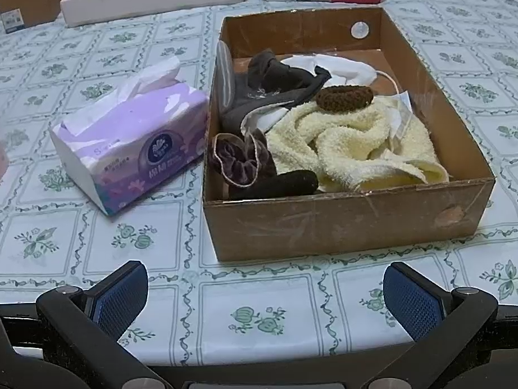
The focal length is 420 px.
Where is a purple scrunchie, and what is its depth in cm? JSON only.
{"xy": [242, 158], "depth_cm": 31.3}
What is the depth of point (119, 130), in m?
0.341
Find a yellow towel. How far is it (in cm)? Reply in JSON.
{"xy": [351, 138], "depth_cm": 33.6}
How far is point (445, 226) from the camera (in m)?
0.302
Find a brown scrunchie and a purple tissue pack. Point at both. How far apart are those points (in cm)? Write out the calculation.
Brown scrunchie: pixel (344, 99), depth ~ 35.5 cm
Purple tissue pack: pixel (135, 144), depth ~ 34.2 cm
Gap across the image ~ 18.1 cm
Depth gap = 35.5 - 34.2 = 1.3 cm
Total distance = sqrt(gap across the image**2 + depth gap**2) = sqrt(18.1**2 + 1.3**2) = 18.1 cm
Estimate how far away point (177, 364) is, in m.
0.257
